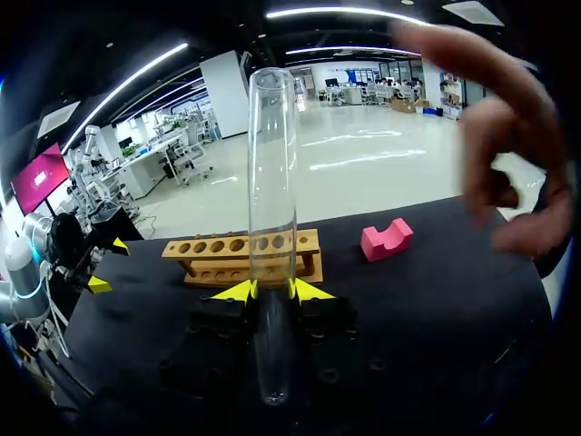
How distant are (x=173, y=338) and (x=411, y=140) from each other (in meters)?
3.827

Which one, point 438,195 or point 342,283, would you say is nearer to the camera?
point 342,283

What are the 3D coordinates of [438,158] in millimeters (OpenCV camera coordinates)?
(2399, -797, 2064)

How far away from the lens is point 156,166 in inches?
131.47

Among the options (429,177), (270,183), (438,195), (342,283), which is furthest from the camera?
(429,177)

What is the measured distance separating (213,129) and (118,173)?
288.9cm

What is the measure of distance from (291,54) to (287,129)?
23.356 ft

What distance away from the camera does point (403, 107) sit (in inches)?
166.61

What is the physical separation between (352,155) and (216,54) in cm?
426.0

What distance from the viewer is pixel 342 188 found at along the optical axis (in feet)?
6.334

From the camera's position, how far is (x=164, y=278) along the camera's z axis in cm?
32.6

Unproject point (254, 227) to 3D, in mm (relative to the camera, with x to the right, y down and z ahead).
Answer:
(-12, 8, 97)

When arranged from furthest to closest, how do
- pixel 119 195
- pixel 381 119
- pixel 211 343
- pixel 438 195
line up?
pixel 381 119
pixel 119 195
pixel 438 195
pixel 211 343

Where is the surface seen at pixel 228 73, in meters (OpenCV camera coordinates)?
(-1.265, -3.479, 3.790)

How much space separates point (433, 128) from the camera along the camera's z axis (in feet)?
10.119

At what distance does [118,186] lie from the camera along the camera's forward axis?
2.744 meters

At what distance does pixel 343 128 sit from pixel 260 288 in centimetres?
405.1

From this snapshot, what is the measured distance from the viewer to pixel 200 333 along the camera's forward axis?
0.063 metres

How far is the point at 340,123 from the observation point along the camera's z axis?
3.816 m

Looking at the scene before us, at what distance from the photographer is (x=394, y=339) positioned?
0.165m

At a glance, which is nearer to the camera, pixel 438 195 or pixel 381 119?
pixel 438 195

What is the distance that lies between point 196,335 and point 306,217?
164.1cm
